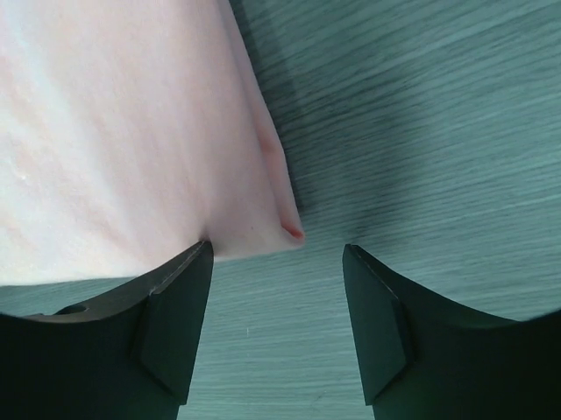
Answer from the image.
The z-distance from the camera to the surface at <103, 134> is 15 cm.
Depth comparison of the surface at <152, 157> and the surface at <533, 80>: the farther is the surface at <152, 157>.
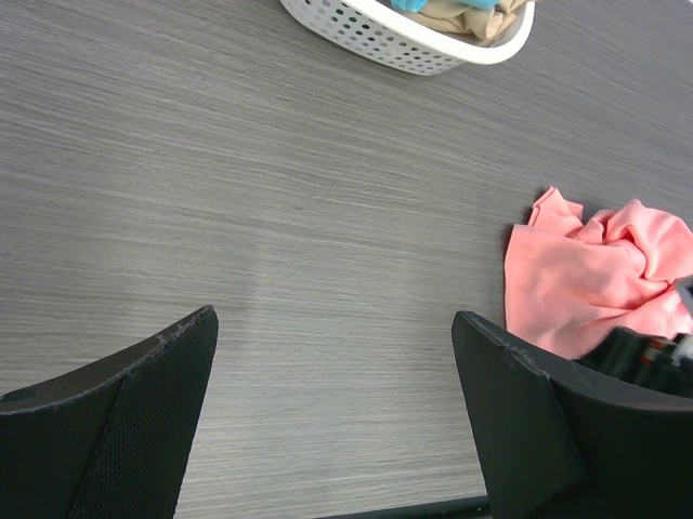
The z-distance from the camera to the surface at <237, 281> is 32 cm.
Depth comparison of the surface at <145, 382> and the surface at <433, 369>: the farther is the surface at <433, 369>.
